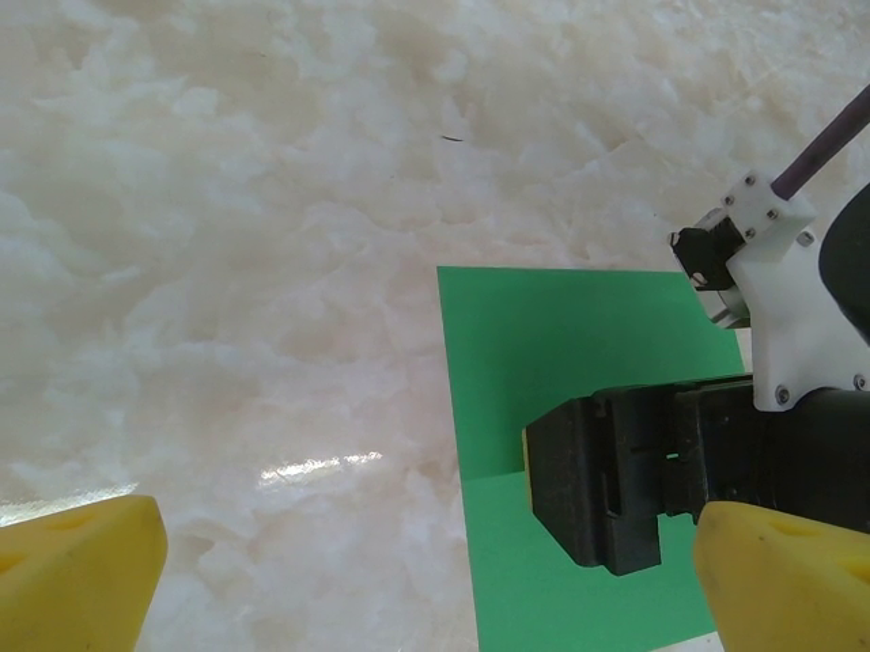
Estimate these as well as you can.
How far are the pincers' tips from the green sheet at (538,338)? Around 18.7 centimeters
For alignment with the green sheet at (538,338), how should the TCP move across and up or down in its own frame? 5.5 centimeters right, 5.0 centimeters down
